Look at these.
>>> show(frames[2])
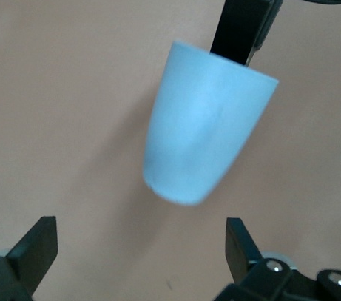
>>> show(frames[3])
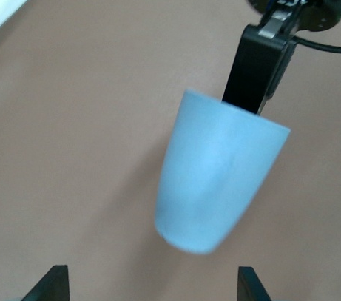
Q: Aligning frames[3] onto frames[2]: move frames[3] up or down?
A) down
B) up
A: B) up
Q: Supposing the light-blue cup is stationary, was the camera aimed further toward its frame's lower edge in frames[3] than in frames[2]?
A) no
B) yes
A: A) no
